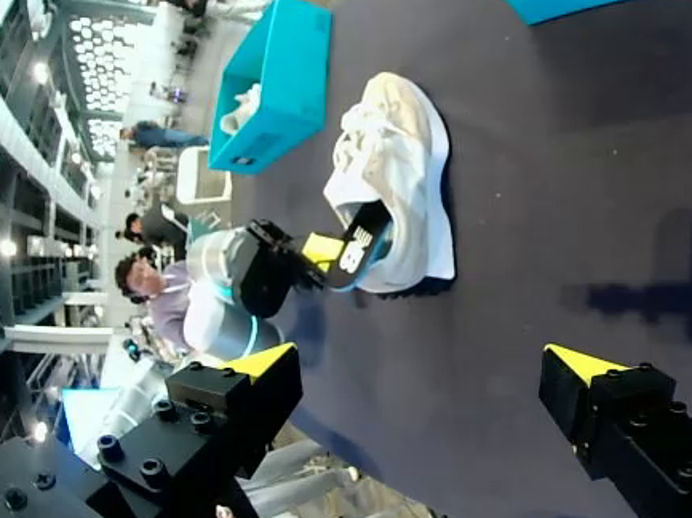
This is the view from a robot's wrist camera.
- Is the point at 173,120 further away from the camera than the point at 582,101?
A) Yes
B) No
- A
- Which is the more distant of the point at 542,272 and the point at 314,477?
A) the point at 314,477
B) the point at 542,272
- A
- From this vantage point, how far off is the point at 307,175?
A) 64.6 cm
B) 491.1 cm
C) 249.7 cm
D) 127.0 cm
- A
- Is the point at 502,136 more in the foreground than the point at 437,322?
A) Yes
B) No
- A
